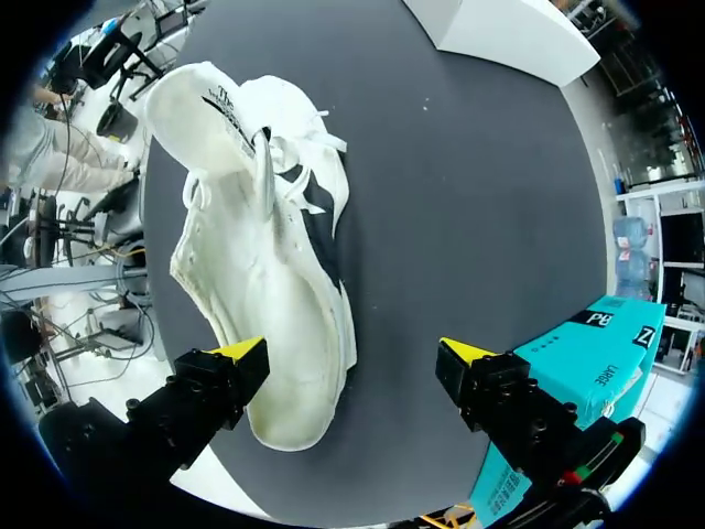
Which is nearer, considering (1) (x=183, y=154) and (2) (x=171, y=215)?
(1) (x=183, y=154)

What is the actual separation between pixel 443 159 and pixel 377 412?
27.6cm

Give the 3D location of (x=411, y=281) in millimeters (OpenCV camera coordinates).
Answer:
(53, 20, 211)

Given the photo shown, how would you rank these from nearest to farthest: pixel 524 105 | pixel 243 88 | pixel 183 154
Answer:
pixel 183 154 → pixel 243 88 → pixel 524 105

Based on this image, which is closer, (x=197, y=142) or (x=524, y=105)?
(x=197, y=142)

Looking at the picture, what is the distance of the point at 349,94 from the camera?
0.204 metres

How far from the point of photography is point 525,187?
8.53 inches

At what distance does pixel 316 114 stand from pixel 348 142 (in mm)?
48

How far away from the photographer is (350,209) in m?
0.207

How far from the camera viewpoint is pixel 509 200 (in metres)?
0.215

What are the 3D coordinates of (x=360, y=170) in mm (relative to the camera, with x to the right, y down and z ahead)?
(6, -84, 207)

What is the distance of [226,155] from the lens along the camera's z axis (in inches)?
3.83

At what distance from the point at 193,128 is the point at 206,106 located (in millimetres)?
13

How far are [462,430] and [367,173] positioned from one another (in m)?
0.329

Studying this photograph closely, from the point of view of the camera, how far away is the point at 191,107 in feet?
0.197

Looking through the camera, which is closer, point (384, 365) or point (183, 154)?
point (183, 154)

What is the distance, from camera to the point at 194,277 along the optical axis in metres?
0.098

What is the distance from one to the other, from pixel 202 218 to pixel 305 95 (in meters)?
0.186

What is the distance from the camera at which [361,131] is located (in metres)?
0.206

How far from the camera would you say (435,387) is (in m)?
0.215

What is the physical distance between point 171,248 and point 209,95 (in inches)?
8.08

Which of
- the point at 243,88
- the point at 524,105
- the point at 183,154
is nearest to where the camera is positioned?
the point at 183,154

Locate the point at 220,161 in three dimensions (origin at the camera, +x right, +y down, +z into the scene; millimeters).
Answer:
(-69, -51, 99)
